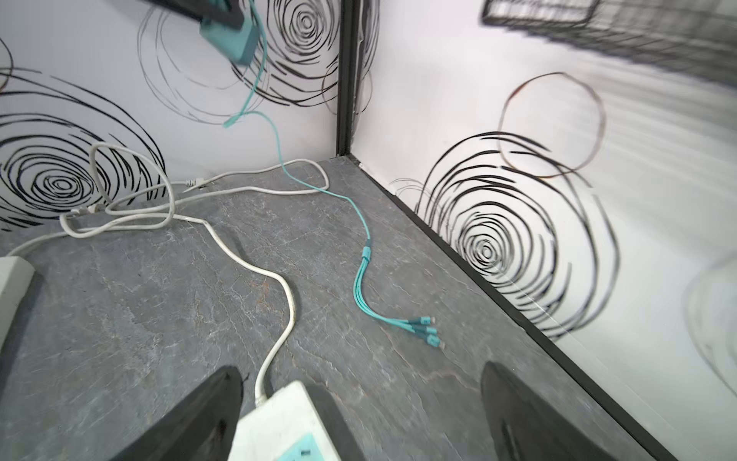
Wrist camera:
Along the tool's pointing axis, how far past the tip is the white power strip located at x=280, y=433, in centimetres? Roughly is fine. Counting only the direction the gripper points, the white power strip located at x=280, y=433 is ahead of the jaw tips by 7 cm.
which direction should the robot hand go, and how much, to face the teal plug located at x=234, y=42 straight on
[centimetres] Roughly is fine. Centering the claw on the teal plug located at x=234, y=42 means moving it 13 cm left and 13 cm up.
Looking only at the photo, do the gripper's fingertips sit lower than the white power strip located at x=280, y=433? No.
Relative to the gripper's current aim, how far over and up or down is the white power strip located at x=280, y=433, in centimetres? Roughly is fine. You point straight at the white power strip located at x=280, y=433 after moving 7 cm left and 16 cm down.
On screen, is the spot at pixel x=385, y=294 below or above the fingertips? The spot at pixel x=385, y=294 appears above the fingertips in the picture.
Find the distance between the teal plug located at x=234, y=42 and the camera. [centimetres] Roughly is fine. The camera sees the teal plug located at x=234, y=42 at a depth of 26 cm.
